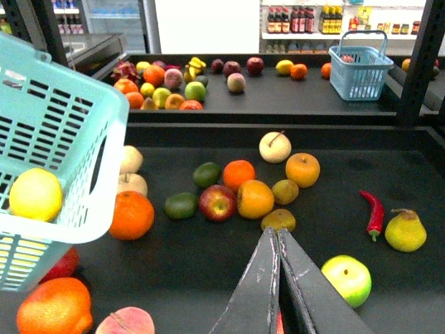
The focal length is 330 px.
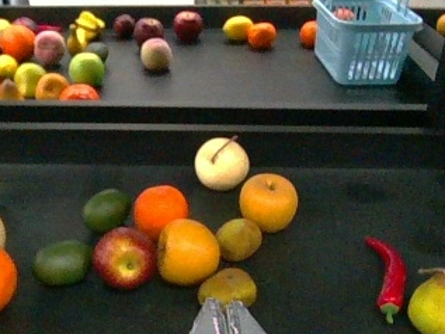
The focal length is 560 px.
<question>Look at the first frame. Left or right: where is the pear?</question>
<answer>right</answer>
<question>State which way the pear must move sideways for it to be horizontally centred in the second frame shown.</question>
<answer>left</answer>
